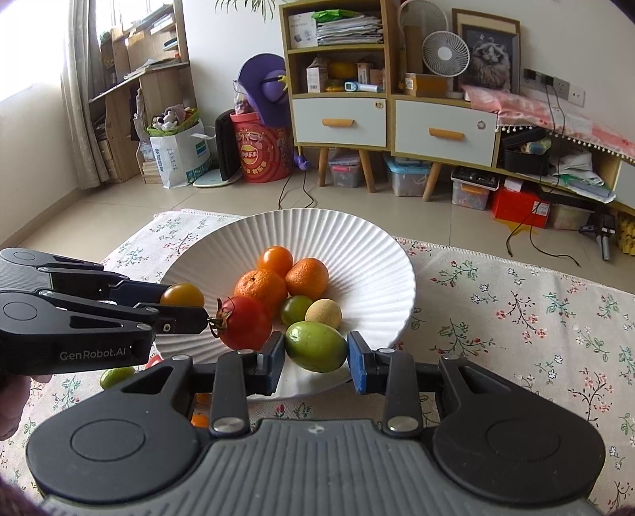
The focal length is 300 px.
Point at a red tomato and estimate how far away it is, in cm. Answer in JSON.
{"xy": [243, 322], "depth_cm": 18.5}
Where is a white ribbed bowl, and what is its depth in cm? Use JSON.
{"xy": [357, 241], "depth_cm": 26.7}
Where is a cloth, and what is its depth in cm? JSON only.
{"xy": [516, 309], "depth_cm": 22.8}
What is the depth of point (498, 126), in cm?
75.8
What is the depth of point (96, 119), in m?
1.498
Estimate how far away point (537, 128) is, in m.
0.688
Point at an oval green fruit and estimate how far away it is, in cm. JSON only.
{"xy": [315, 345], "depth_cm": 13.3}
